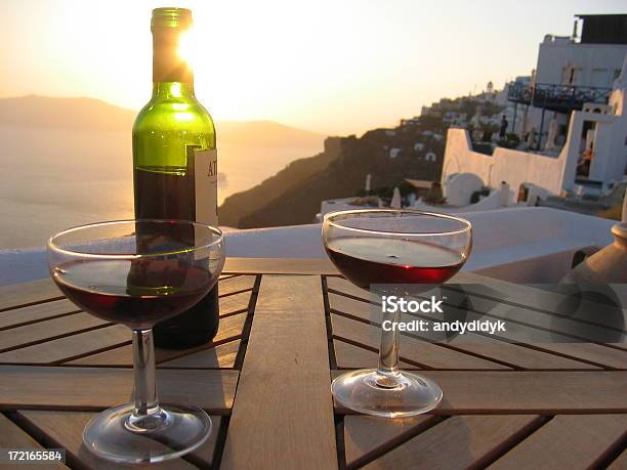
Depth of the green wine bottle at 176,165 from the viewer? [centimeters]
65.2
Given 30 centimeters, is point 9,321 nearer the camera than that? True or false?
False
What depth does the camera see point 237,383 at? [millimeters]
585
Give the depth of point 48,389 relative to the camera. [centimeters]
56.9
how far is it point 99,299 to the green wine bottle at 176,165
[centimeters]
17.6
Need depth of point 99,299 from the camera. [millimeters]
501
